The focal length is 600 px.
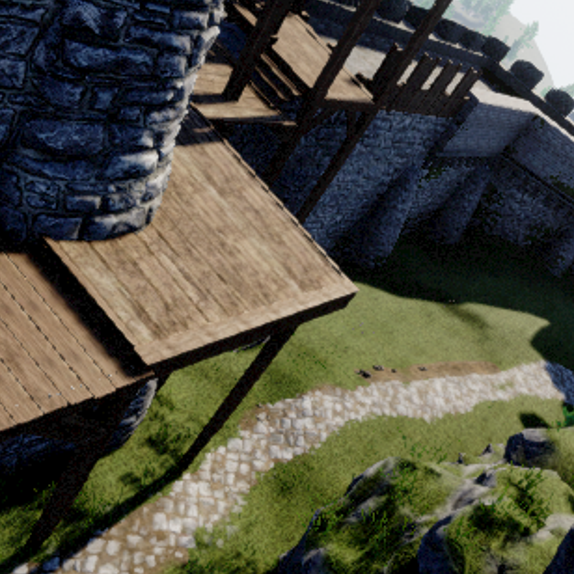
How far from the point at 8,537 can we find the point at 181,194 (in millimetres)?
7073

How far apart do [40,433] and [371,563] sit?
6.07 m

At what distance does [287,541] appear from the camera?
1371 cm

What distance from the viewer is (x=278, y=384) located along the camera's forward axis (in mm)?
18349

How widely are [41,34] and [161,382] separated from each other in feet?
30.5

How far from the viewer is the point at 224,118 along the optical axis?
14371mm

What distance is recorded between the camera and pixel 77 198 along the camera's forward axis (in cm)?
906

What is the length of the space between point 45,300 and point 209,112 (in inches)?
281

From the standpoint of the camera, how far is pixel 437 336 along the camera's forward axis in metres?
26.3

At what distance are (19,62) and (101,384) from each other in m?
3.66

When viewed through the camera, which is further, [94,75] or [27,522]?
[27,522]

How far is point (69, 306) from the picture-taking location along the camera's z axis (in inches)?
339

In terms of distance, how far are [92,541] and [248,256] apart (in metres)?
6.44

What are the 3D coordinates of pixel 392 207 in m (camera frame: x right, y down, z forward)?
(4.98, -3.49, 27.92)

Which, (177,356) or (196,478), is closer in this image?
(177,356)

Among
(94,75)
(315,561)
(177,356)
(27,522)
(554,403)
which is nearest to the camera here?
(94,75)

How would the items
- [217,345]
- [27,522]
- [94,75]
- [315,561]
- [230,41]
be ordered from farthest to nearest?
[230,41], [27,522], [315,561], [217,345], [94,75]

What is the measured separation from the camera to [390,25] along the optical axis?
82.3 feet

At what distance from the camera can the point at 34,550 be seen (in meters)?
11.5

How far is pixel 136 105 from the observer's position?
8889 millimetres

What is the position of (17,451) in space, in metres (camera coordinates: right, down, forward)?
(-4.95, 3.22, 12.07)

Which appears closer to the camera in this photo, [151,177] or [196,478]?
[151,177]

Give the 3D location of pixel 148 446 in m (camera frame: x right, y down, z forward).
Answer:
(-3.15, 3.81, 14.40)
